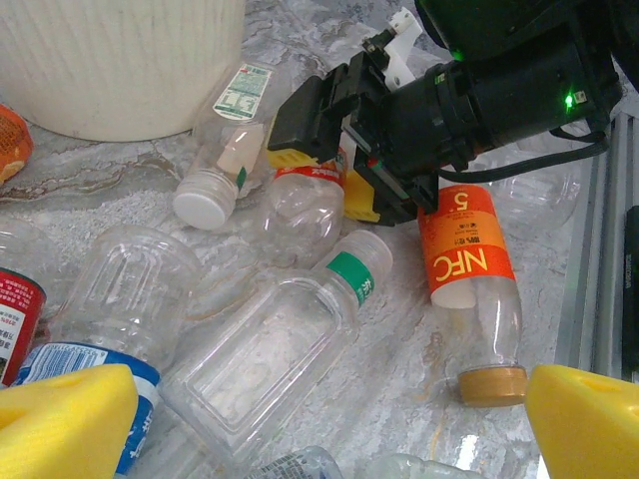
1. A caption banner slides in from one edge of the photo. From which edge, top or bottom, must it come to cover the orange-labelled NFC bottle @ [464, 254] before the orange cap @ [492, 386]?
top
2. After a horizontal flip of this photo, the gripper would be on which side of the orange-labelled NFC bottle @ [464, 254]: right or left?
right
